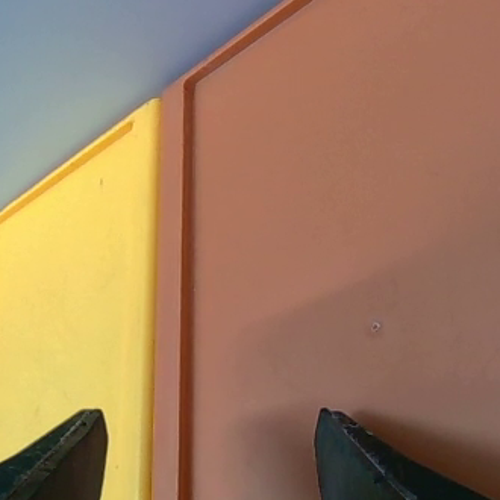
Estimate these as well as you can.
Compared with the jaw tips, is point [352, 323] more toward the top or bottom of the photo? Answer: Top
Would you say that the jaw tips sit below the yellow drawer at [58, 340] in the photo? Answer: Yes
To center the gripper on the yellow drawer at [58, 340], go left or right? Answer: Left
